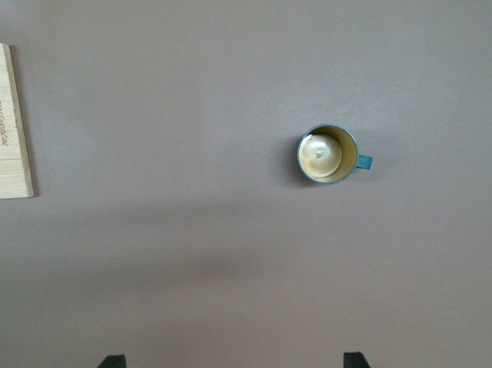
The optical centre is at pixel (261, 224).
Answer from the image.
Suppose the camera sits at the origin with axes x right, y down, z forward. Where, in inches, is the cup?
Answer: 4.2, -4.7, 23.1
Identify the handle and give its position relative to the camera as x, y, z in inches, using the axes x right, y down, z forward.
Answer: 6.1, -3.8, 22.0
